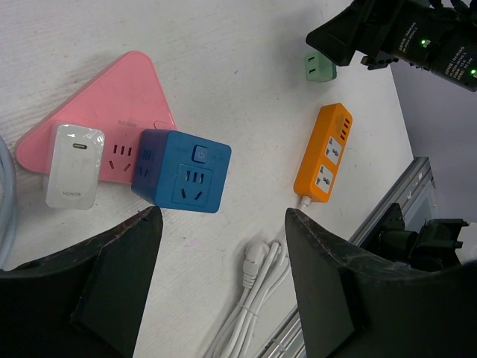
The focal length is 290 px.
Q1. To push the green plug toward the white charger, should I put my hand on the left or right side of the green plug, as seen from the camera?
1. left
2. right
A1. 2. right

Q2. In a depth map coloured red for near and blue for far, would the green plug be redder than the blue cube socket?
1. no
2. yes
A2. 1. no

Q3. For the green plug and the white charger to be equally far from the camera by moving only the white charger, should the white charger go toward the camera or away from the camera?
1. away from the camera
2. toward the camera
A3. 1. away from the camera

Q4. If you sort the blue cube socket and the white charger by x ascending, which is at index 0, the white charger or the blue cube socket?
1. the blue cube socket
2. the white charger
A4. 2. the white charger

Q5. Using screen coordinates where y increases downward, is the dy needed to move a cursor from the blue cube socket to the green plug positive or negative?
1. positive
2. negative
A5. 2. negative

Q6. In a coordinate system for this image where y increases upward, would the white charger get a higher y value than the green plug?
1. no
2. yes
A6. 1. no

